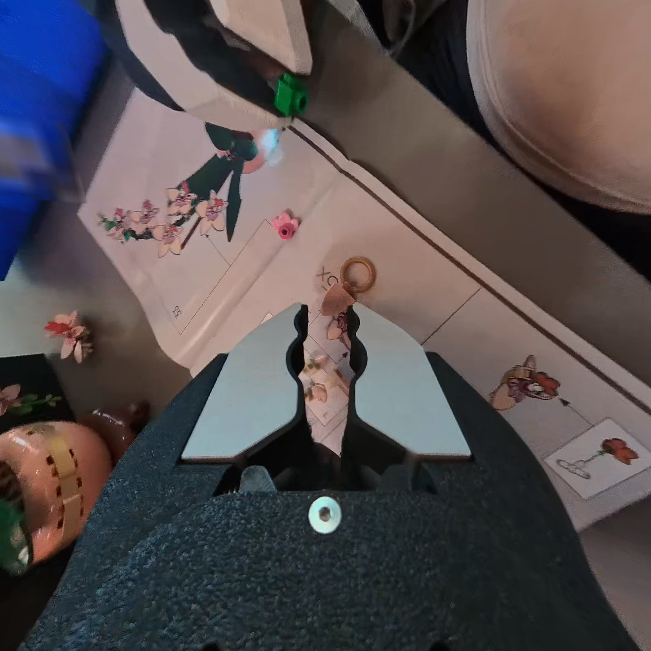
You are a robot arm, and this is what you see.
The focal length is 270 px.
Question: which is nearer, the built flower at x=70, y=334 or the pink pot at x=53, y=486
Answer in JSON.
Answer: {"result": "pink pot"}

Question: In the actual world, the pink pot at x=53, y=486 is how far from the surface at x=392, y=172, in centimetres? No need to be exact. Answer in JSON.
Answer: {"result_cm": 26}

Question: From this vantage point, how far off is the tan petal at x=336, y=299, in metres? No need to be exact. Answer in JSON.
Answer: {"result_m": 0.16}

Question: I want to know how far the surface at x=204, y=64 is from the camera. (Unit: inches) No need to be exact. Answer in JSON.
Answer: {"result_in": 3}

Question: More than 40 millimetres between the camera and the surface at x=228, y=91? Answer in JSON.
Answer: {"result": true}

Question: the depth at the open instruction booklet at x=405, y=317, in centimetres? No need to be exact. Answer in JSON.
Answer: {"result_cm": 14}

